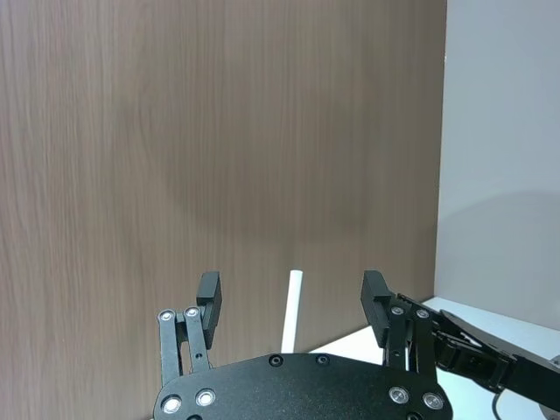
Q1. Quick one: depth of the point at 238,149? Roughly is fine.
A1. Approx. 17 in.

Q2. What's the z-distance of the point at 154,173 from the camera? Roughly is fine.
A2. Approx. 15 in.

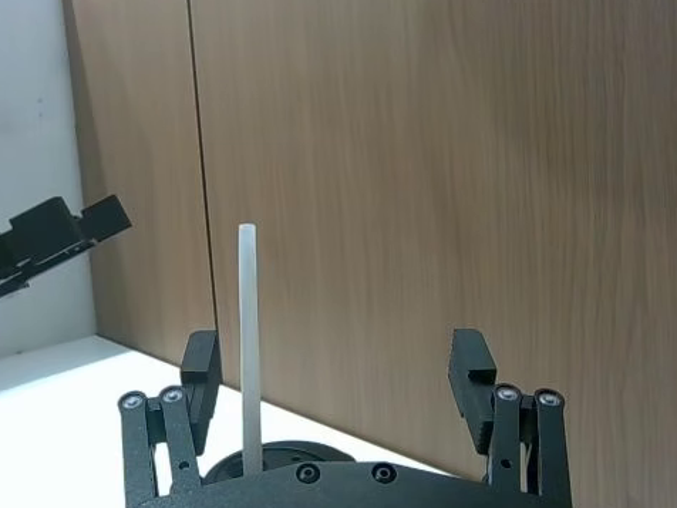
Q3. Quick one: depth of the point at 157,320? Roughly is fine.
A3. Approx. 30 in.

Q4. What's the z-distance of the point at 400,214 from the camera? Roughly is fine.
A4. Approx. 17 in.

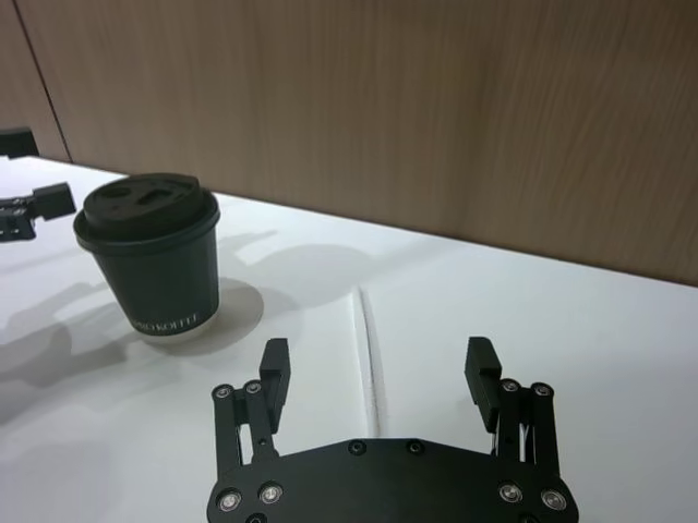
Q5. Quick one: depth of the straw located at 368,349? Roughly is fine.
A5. Approx. 13 in.

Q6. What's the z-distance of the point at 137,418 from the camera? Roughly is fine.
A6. Approx. 11 in.

